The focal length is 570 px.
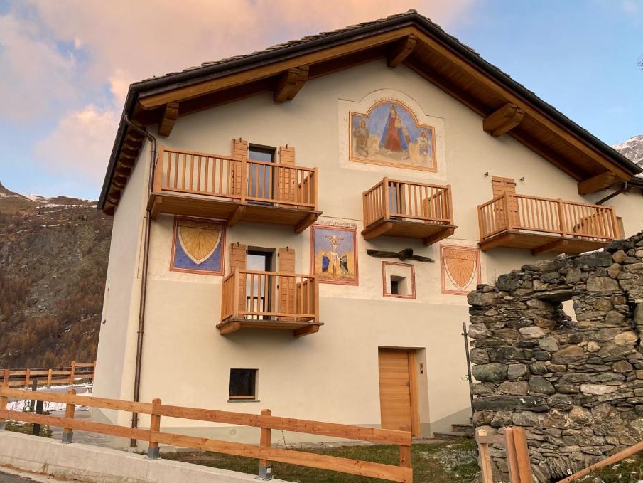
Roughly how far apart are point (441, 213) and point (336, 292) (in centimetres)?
335

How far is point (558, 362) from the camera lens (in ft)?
25.1

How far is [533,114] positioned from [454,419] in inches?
354

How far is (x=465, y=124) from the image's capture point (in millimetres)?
17128

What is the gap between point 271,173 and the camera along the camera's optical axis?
13.9m

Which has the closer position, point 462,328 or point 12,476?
point 12,476

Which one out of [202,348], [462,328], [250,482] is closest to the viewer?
[250,482]

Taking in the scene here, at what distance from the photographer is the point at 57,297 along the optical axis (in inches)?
2180

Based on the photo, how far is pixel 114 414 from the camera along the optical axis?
1222 centimetres

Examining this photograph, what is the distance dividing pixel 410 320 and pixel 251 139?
6.11m

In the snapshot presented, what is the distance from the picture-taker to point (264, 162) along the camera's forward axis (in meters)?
13.0

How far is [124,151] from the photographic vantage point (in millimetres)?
14557

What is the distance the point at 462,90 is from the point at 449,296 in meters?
6.41

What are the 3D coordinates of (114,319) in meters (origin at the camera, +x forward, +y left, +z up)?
(14.31, 5.24, -1.96)

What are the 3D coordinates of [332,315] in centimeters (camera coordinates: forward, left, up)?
(1378, -27, -179)

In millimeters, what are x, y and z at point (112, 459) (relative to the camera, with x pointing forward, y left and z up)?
(7901, 2921, -3039)

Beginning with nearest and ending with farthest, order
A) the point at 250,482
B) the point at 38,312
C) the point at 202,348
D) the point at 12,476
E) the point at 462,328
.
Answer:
the point at 250,482 → the point at 12,476 → the point at 202,348 → the point at 462,328 → the point at 38,312

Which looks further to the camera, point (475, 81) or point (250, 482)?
point (475, 81)

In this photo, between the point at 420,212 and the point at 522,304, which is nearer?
the point at 522,304

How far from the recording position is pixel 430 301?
14898 millimetres

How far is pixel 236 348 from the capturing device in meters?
12.8

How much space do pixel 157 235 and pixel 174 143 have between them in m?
2.31

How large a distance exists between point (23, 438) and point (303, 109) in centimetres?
1005
